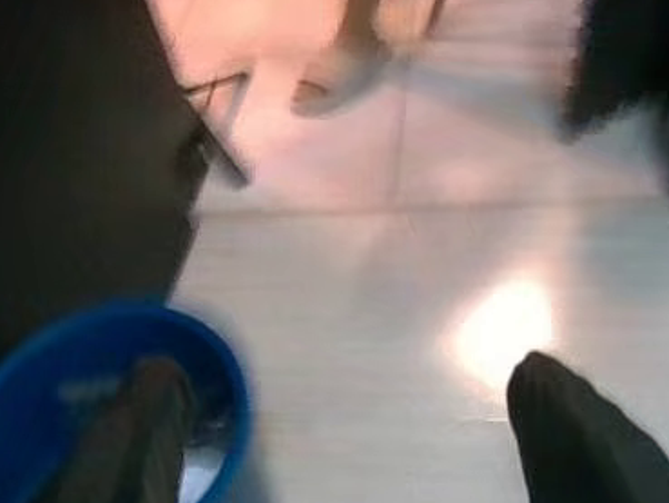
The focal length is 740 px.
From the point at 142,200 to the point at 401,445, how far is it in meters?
0.457

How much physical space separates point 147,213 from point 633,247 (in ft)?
2.204

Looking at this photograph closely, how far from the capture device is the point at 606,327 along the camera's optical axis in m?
0.961

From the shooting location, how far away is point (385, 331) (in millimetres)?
1005

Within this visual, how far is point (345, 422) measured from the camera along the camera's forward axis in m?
0.925

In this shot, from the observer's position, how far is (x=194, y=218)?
3.809 feet

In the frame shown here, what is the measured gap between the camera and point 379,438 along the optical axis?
2.967 ft

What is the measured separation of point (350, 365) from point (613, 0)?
59.0 centimetres

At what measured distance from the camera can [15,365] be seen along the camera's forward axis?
2.293 ft

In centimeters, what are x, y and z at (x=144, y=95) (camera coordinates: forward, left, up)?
(96.3, 25.3, 20.7)

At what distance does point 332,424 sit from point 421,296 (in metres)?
0.227

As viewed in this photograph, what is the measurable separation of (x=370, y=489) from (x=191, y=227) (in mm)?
474

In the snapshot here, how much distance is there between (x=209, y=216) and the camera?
3.932ft

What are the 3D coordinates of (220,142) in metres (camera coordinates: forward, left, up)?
(1.188, 0.187, 0.176)

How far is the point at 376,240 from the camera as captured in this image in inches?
44.21

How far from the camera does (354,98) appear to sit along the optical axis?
4.417 feet

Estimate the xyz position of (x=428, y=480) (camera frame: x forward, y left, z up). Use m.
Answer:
(0.863, -0.110, -0.268)

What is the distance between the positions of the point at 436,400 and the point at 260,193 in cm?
48.2
